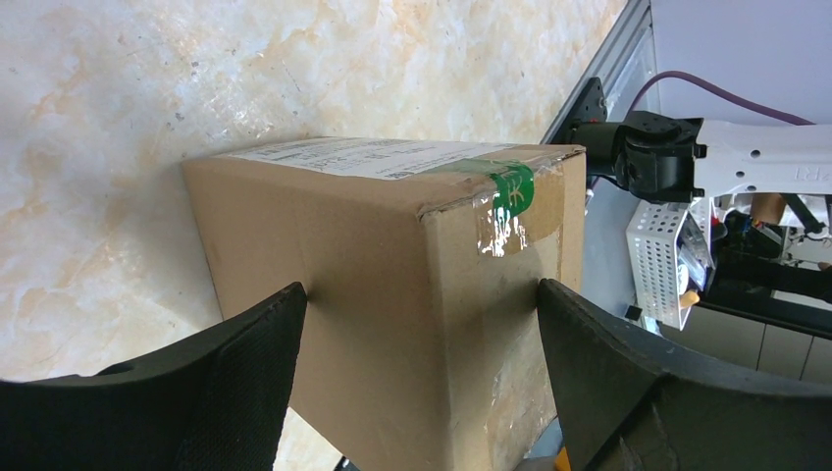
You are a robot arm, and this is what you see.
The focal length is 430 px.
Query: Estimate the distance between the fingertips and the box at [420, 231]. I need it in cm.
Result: 5.3 cm from the fingertips.
